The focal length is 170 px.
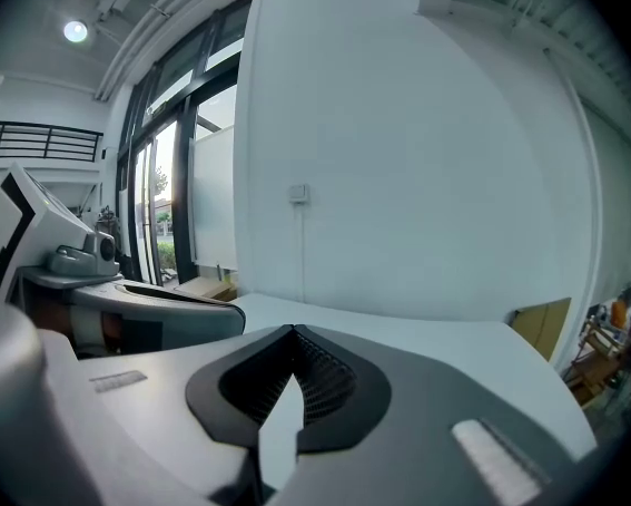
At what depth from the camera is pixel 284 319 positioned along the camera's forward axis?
2.031 feet

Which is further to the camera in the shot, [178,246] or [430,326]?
[178,246]

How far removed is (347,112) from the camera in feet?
1.937

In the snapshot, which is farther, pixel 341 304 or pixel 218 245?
pixel 218 245

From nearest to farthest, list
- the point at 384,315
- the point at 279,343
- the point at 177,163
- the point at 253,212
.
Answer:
1. the point at 279,343
2. the point at 384,315
3. the point at 253,212
4. the point at 177,163

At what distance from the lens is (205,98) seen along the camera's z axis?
1.132 m

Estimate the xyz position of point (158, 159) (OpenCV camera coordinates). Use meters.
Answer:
(-2.012, -1.203, 1.457)

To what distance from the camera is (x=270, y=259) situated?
2.658 feet

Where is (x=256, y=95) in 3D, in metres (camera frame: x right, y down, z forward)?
(-0.302, -0.862, 0.670)

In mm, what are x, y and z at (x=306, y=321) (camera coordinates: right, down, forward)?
(-31, 258, 610)

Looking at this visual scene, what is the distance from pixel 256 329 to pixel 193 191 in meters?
1.528

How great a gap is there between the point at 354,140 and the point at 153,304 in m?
0.778

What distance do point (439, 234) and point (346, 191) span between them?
0.410 metres

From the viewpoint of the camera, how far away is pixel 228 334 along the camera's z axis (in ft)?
0.308

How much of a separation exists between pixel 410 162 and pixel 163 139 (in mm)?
2697

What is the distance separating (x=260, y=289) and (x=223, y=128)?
4.624 feet

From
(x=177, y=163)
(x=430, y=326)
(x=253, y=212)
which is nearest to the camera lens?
(x=430, y=326)

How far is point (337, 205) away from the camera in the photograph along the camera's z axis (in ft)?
2.249

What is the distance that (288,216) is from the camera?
0.751 meters

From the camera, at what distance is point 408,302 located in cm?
66.8

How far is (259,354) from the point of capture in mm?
71

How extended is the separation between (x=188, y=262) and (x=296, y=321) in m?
1.466

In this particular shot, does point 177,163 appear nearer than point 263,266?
No
